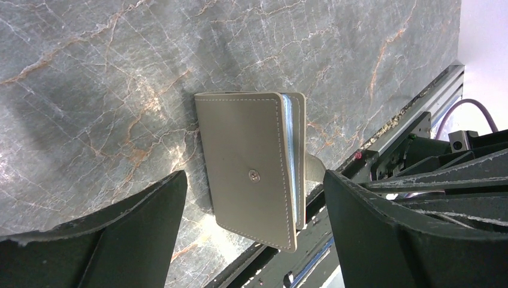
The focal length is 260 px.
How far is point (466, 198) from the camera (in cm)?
12.0
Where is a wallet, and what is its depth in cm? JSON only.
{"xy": [253, 125], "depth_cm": 15.8}
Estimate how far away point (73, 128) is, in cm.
14.5
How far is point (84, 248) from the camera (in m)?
0.061
